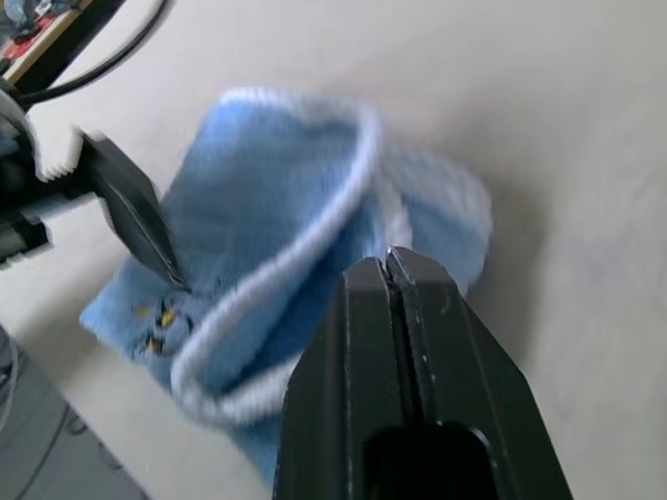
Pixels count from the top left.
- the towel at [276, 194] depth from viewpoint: 8 in
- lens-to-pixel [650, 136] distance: 7 in
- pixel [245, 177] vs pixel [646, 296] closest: Pixel [646, 296]
